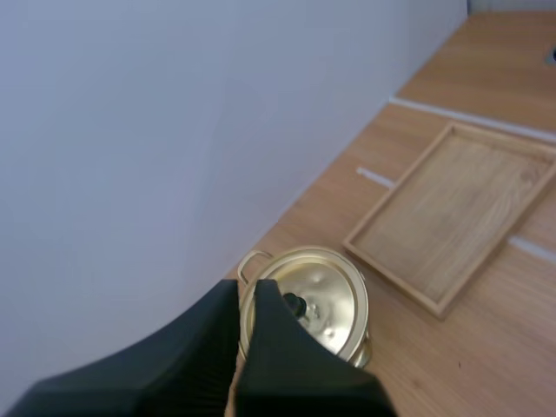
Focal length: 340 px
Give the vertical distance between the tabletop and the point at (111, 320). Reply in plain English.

It's 110mm up.

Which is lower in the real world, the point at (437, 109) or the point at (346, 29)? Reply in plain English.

It's the point at (437, 109).

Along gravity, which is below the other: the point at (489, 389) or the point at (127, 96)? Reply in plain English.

The point at (489, 389) is lower.

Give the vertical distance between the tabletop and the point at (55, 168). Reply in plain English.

It's 310mm up.

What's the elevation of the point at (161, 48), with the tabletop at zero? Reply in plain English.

It's 326mm up.

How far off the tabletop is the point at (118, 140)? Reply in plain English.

Its height is 286mm.

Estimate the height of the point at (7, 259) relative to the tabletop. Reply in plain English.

Its height is 276mm.

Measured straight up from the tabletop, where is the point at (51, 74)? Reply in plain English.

It's 374mm up.

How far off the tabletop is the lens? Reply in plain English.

The camera is at 431mm.

